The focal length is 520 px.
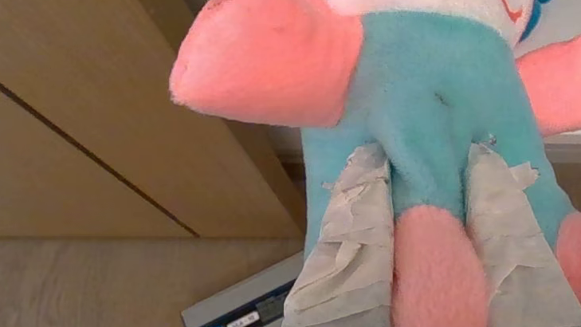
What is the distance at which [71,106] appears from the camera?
18.19 inches

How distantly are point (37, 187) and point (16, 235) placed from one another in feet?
0.770

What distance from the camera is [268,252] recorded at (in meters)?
0.739

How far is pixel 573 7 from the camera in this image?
69.9 cm

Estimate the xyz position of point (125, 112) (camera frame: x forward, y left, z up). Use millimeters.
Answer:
(459, 134, 42)

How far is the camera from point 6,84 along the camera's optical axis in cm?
44.4

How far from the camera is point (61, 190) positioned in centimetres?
63.9

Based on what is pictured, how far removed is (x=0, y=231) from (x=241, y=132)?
0.510 meters

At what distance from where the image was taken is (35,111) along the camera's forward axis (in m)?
0.478

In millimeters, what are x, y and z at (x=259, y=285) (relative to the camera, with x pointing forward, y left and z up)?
(669, 37, -157)

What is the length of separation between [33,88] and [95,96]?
4.7 cm

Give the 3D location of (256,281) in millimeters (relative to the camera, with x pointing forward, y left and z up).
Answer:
(671, 41, -151)

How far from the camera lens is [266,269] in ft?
2.200

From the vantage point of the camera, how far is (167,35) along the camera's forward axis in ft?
1.197

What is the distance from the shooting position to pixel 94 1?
342 mm

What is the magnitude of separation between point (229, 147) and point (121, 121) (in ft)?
0.305

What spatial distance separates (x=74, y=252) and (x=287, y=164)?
13.79 inches

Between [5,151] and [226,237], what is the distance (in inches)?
11.19
